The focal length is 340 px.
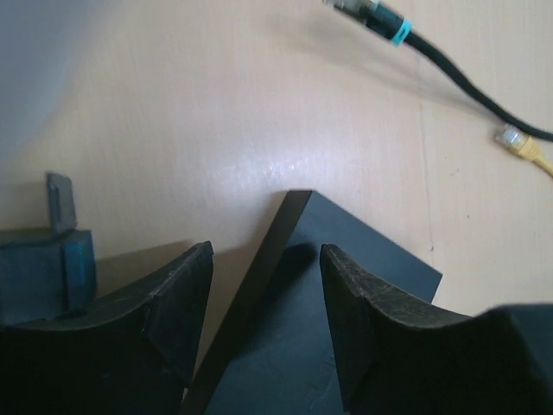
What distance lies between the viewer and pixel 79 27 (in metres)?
0.13

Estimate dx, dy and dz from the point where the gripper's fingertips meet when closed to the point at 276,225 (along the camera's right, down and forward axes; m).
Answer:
(0.005, -0.010, 0.010)

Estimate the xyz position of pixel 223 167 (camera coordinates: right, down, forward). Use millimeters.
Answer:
(-25, -20, 153)

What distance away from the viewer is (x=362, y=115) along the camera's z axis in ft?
0.60

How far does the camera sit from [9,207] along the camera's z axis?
0.396ft

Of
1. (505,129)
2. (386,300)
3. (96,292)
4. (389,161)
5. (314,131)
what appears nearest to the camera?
(386,300)

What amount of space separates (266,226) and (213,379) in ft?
0.23

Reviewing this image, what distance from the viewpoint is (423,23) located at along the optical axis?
199 millimetres

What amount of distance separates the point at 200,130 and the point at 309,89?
0.198ft

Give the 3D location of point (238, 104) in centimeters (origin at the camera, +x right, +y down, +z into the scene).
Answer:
(-1.9, -4.9, 15.4)

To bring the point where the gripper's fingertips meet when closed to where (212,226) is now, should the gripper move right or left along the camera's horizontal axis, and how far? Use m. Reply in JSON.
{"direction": "left", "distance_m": 0.024}

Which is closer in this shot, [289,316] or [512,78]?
[289,316]

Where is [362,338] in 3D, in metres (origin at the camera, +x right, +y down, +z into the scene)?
(0.020, 0.030, 0.081)

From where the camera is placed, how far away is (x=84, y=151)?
130 millimetres

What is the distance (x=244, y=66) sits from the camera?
15.4 cm

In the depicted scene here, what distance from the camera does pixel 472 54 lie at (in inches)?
8.59

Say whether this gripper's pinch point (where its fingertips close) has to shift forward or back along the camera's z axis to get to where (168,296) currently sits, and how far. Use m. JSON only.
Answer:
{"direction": "back", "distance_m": 0.056}

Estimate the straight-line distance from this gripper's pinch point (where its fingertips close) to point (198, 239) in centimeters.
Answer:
3.1

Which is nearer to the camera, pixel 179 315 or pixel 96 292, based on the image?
pixel 179 315

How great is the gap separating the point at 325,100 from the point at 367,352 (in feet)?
0.43

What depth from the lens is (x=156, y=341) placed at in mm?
85

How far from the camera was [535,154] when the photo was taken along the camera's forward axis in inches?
9.94

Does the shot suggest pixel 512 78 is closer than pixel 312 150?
No

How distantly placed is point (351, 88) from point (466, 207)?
116mm

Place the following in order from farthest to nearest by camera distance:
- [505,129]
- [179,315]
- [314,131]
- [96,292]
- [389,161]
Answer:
[505,129], [389,161], [314,131], [96,292], [179,315]

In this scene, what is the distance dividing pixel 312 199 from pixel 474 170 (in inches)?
5.70
